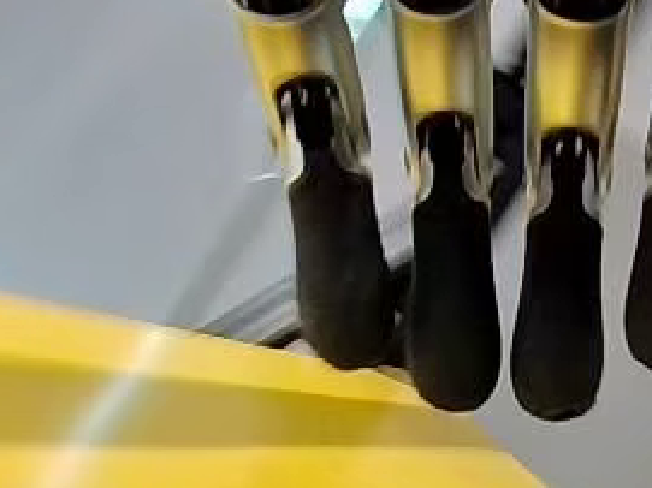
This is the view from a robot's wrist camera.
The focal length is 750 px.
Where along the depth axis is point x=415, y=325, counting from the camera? 0.136 meters
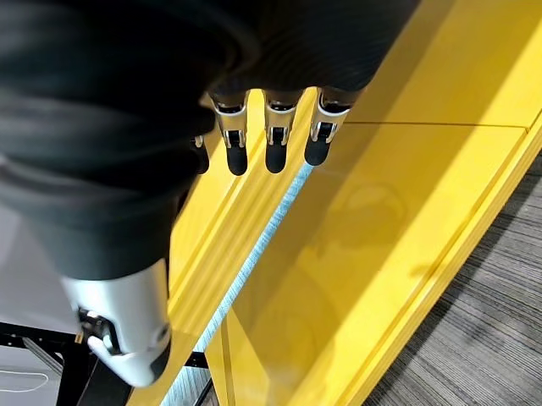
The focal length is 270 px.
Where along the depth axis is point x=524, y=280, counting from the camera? 0.350 meters
